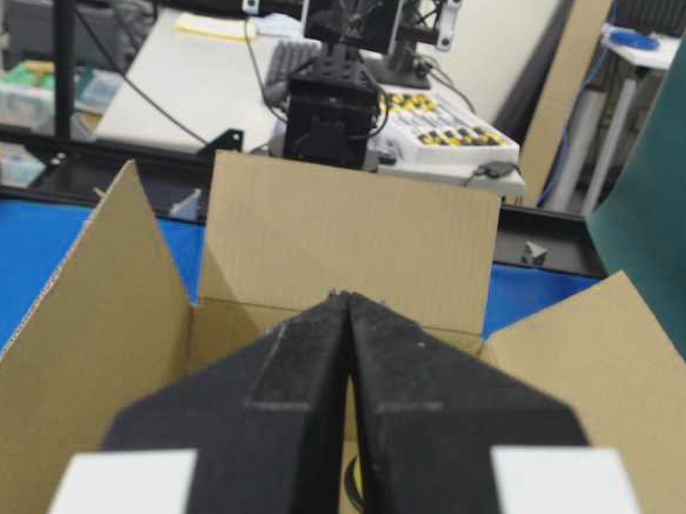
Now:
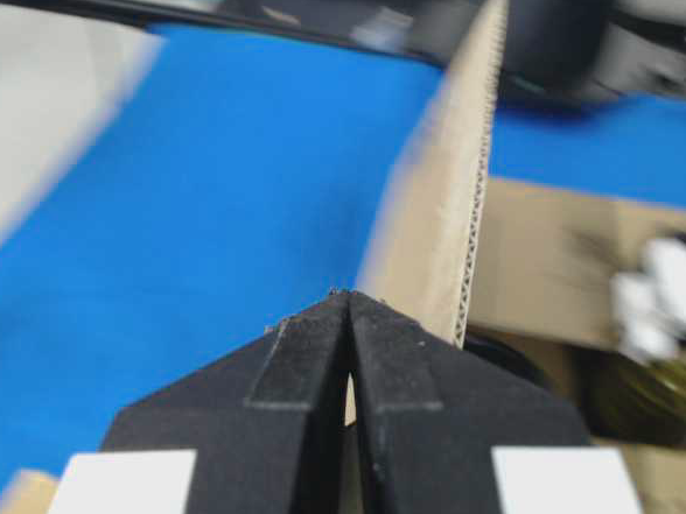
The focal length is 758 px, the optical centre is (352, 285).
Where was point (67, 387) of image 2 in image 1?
out of view
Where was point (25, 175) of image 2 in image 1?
out of view
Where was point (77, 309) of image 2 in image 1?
out of view
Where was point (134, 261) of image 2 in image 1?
out of view
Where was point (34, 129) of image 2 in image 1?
out of view
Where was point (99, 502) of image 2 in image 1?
on the gripper
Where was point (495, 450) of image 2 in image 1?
on the gripper
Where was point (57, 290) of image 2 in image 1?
out of view
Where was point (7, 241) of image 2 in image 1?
out of view
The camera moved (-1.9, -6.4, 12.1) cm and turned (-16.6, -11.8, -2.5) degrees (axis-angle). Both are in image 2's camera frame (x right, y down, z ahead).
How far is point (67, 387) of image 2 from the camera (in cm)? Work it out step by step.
Same point in image 1: out of view, so can't triangulate
Depth ≈ 38.4 cm
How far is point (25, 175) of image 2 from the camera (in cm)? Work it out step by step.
Same point in image 1: out of view, so can't triangulate
Depth ≈ 48.7 cm
